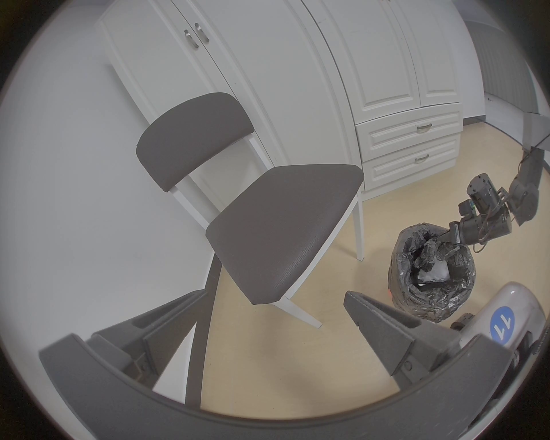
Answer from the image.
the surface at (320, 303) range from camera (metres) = 0.543
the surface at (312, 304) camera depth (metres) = 0.556
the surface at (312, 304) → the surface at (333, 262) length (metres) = 0.213
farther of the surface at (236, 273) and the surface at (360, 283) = surface at (360, 283)
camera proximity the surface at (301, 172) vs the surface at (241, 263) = surface at (241, 263)
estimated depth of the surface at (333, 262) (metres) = 0.644
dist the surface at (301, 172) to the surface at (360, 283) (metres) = 0.489
